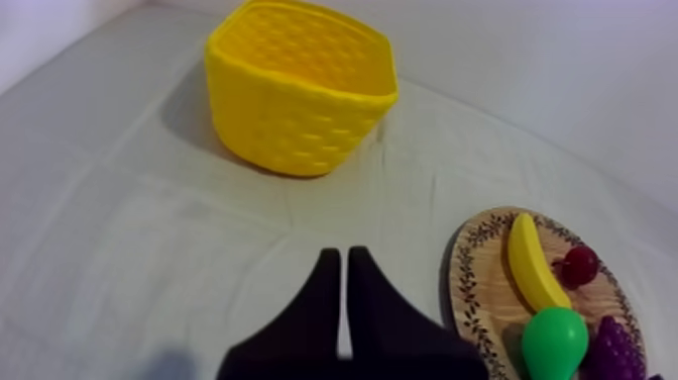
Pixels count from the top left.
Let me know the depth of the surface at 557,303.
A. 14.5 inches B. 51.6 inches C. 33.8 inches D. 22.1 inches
A
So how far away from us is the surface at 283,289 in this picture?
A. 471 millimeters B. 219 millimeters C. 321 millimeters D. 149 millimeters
C
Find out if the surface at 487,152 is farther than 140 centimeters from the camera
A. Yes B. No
B
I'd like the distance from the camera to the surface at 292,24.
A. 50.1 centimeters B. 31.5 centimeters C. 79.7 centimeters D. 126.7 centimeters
A
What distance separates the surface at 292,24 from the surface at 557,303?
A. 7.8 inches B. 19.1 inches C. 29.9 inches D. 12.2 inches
B
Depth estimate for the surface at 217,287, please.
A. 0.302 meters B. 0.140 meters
A
